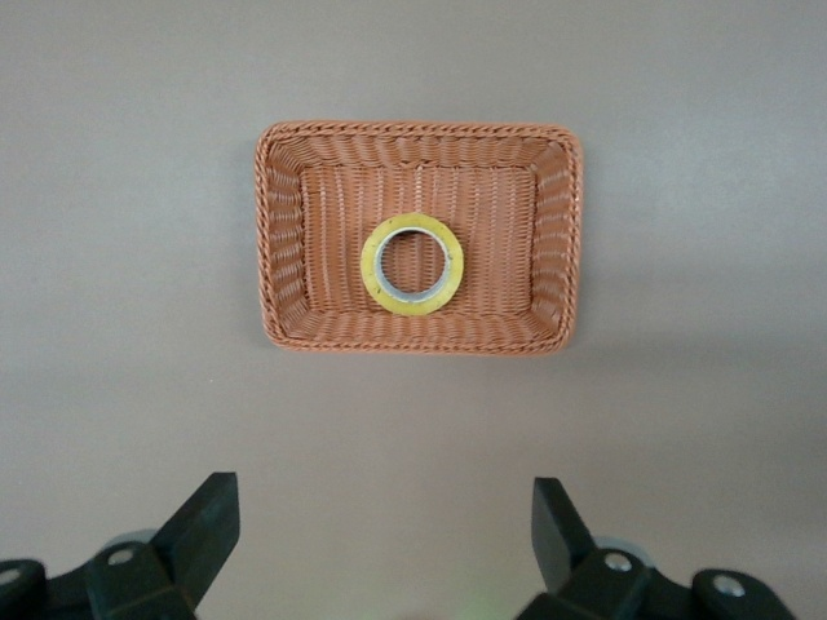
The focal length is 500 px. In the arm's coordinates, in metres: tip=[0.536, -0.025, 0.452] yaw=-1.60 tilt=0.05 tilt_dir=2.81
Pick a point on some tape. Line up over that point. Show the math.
Tape: at (411, 304)
Where the gripper would land: (414, 318)
Gap right in the picture ≈ -0.003 m
Gap up in the picture ≈ 0.021 m
Picture right, in the arm's axes = (cos(yaw), sin(yaw)) = (cos(-1.60), sin(-1.60)) = (-0.029, -1.000)
Picture up, in the arm's axes = (-sin(yaw), cos(yaw)) = (1.000, -0.029)
Move = gap right × picture right + gap up × picture up = -0.003 × (-0.029, -1.000) + 0.021 × (1.000, -0.029) = (0.021, 0.002) m
New position = tip + move = (0.536, -0.025) + (0.021, 0.002) = (0.557, -0.023) m
Length of the move = √(0.021² + 0.002²) = 0.021 m
Lined up before moving (within 0.02 m)? 0.021 ≥ 0.02, so no
